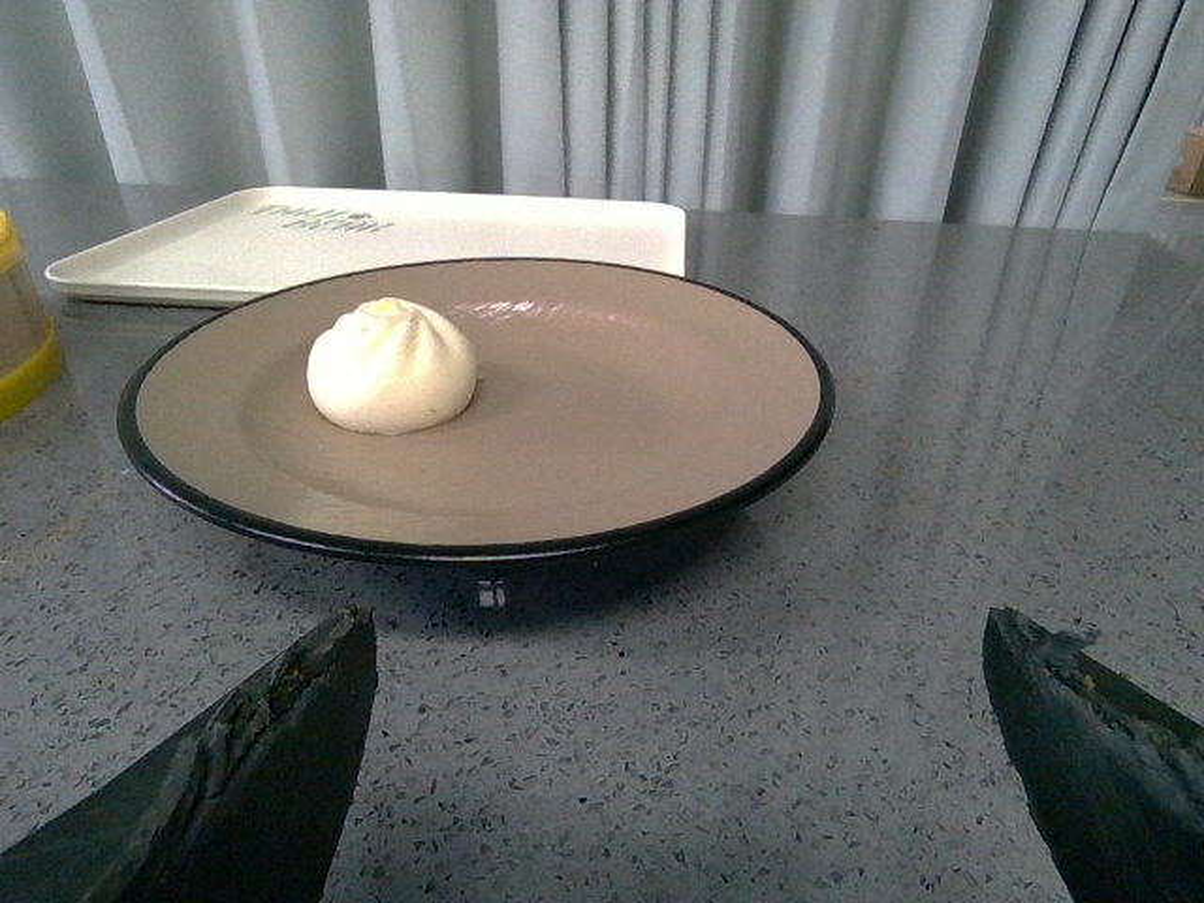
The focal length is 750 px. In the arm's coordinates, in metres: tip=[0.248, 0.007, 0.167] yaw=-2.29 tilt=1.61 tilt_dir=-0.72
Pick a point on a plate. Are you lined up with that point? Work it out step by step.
Plate: pixel (621, 407)
Going straight down, the gripper lands: below the image
Offset right in the image ≈ -0.002 m
Offset up in the image ≈ 0.179 m
Image right, in the arm's axes = (cos(yaw), sin(yaw)) = (cos(-2.29), sin(-2.29)) = (-0.659, -0.752)
Image up, in the arm's axes = (-sin(yaw), cos(yaw)) = (0.752, -0.659)
Move = offset right · image right + offset up · image up = -0.002 · (-0.659, -0.752) + 0.179 · (0.752, -0.659) = (0.136, -0.116) m
New position = tip + move = (0.248, 0.007) + (0.136, -0.116) = (0.384, -0.109) m
Length of the move = √(0.136² + (-0.116)²) = 0.179 m
Lined up (within 0.02 m)? 0.179 ≥ 0.02, so no
